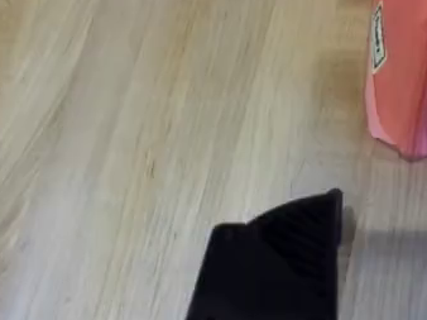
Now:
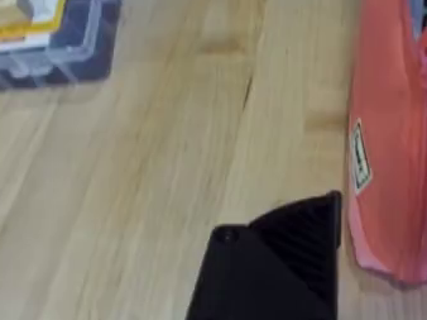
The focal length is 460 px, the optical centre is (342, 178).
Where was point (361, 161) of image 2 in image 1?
[379, 42]
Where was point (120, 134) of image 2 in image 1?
out of view
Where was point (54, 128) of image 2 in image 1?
out of view
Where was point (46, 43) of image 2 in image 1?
out of view
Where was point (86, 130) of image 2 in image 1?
out of view
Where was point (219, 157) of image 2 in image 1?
[256, 26]
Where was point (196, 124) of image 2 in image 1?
out of view
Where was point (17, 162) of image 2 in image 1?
[80, 18]
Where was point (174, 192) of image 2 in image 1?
[216, 56]
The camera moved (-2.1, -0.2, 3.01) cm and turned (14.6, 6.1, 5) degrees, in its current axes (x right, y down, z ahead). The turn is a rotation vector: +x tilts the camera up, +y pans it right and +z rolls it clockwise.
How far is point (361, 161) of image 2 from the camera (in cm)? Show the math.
Same point in image 1: (379, 42)
Lens distortion: small
Without the rotation = (379, 42) rotated by (-14.6, -6.1, -5) degrees = (323, 163)
Disparity in x = 323 − 361 = -38 px
Pixels from centre = 323 − 342 = -19 px
Depth = (focal length × move right − pixels from centre × move ahead) / disparity = (460 × (-2.1) − (-19) × 3.01) / (-38) = (-966 − (-57.19)) / (-38) = -908.81 / (-38) = 23.9 cm
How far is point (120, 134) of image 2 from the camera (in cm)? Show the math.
Same point in image 1: out of view, so can't triangulate
Depth by eye ≈ 32.0 cm
